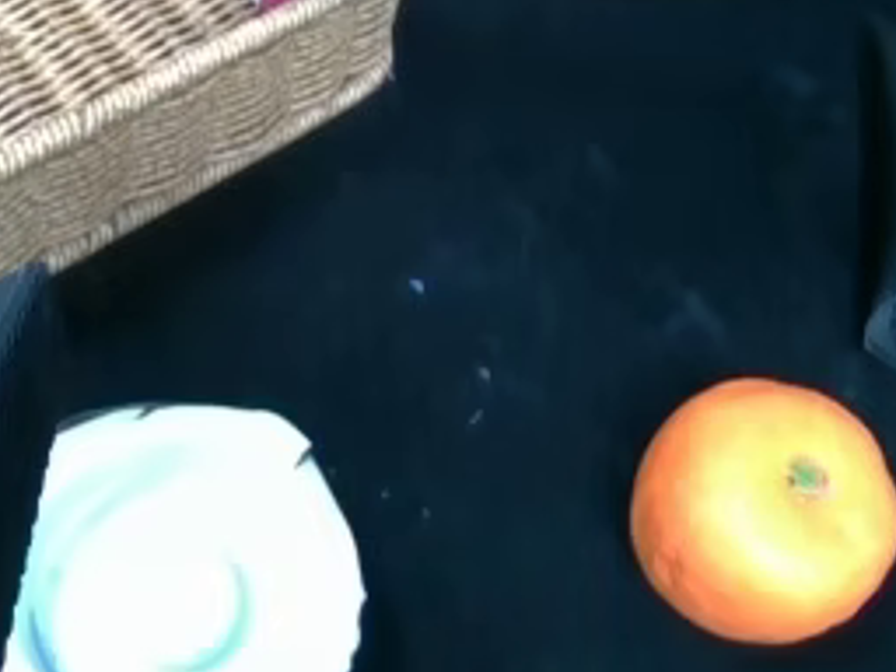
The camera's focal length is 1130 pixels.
Jaw opening for the orange (millimeters)? -> 73 mm.
What's the range from the camera to the orange (millimeters)? -> 305 mm.
